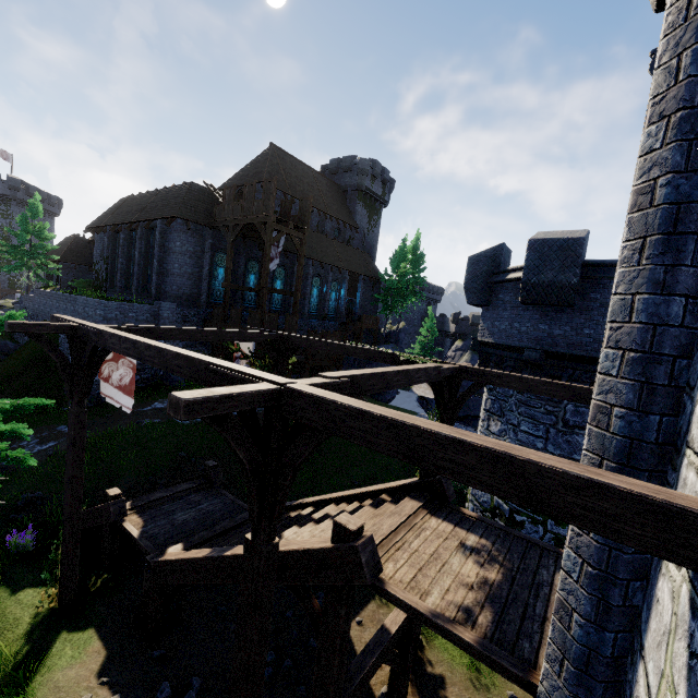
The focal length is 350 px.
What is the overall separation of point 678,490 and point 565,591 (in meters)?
1.58

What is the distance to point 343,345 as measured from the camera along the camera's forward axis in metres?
10.5

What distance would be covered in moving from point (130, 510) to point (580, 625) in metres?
10.9

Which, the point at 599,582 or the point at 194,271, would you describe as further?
the point at 194,271

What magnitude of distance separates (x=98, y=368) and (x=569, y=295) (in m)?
11.8

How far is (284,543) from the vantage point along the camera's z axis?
582 cm

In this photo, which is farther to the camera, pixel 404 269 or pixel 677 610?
pixel 404 269

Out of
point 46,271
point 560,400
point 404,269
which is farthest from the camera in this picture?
point 404,269

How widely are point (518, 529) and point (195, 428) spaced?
14.0 meters

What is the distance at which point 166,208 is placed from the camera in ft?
81.0

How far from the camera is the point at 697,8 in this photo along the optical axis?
2742 millimetres

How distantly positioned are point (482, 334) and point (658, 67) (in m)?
10.5

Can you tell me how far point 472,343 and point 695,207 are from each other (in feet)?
35.8

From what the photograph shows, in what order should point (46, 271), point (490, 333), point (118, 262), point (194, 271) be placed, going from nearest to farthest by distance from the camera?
point (490, 333) → point (194, 271) → point (118, 262) → point (46, 271)

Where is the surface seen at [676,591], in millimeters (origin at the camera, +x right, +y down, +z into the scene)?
(2056, 1522, 2189)

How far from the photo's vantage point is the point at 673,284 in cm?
281

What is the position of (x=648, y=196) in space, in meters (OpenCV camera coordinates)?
(2.55, -1.30, 2.97)

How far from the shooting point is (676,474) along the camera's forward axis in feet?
8.77

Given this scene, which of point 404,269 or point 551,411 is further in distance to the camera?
point 404,269

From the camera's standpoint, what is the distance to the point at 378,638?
266 inches

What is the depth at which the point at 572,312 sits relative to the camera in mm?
9734

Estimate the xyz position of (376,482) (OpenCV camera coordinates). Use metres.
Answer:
(1.49, 7.15, 18.67)

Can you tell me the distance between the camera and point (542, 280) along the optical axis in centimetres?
970
